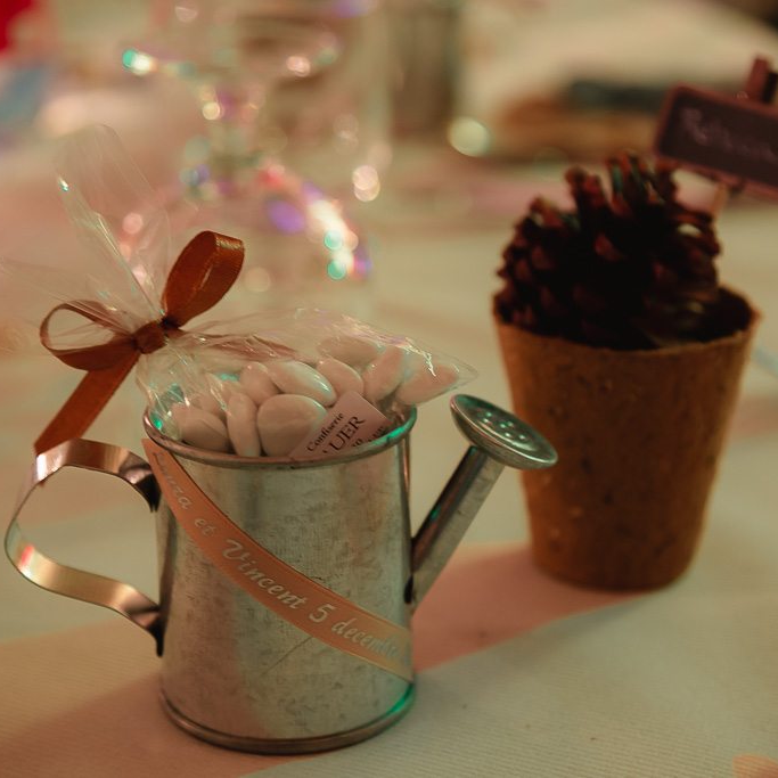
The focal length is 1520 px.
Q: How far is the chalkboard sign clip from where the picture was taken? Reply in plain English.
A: Its depth is about 39.6 cm.
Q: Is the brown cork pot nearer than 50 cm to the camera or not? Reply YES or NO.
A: YES
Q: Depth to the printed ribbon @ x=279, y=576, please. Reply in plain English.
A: It's roughly 31.5 cm from the lens.
